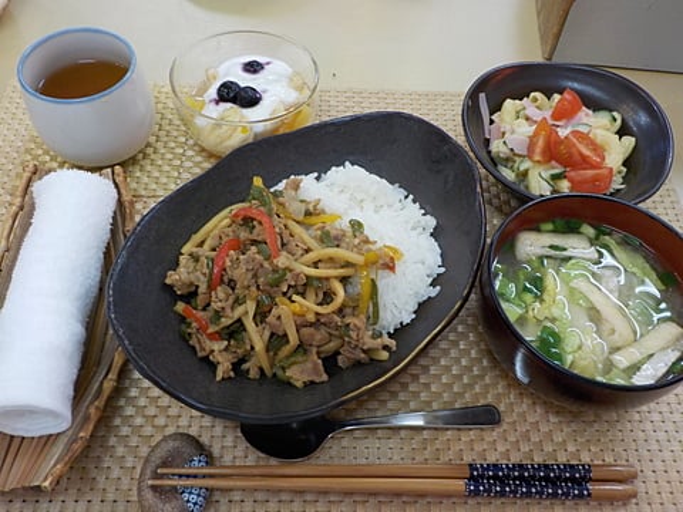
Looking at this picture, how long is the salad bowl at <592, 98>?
~130mm
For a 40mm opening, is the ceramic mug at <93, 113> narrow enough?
No
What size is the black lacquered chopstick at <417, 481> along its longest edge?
~234mm
